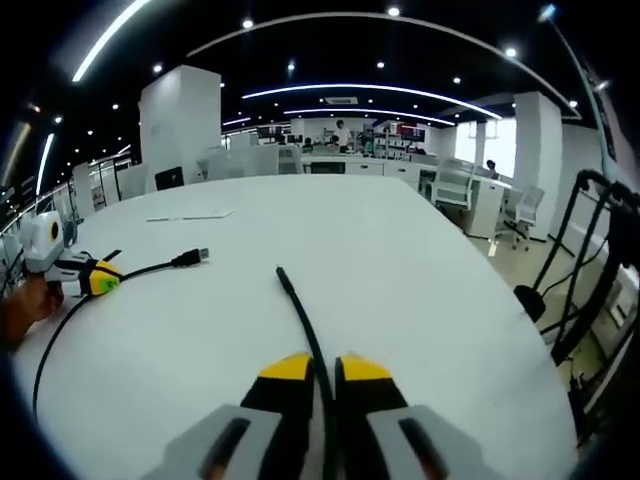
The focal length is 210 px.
the spot at [385, 329] depth estimate = 0.15 meters.
the spot at [465, 326] camera depth = 0.14 meters.
the spot at [487, 145] depth (from camera) = 3.85 meters.
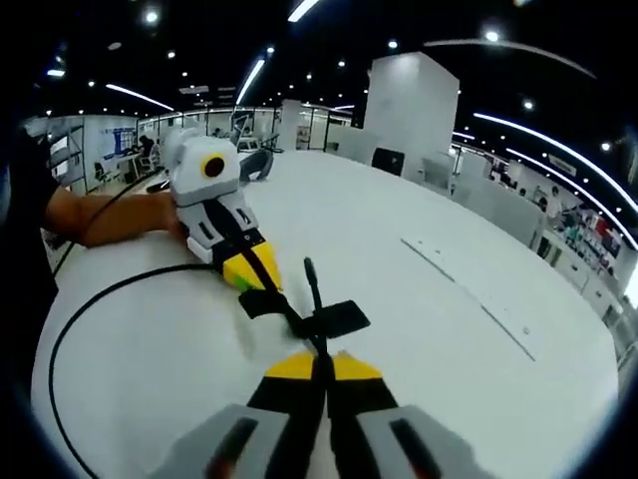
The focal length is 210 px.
the spot at [288, 140] depth estimate = 6.25 meters.
the spot at [418, 209] camera depth = 0.55 meters.
the spot at [353, 348] depth (from camera) = 0.16 meters.
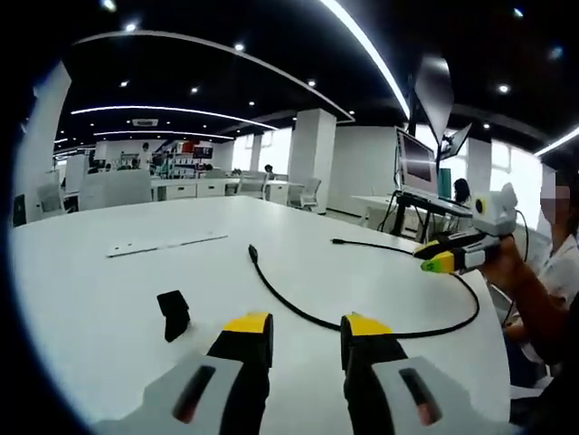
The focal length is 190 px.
the spot at [257, 64] depth estimate = 2.29 meters.
the spot at [279, 136] camera depth = 5.48 meters.
the spot at [410, 167] depth (from camera) = 0.60 meters.
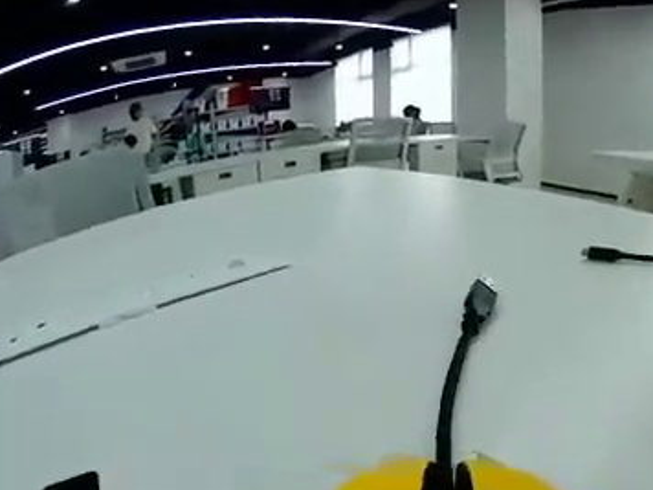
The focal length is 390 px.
the spot at [342, 32] depth estimate = 5.79 meters.
the spot at [312, 81] camera depth = 6.46 meters.
the spot at [501, 204] depth (from camera) = 0.49 meters.
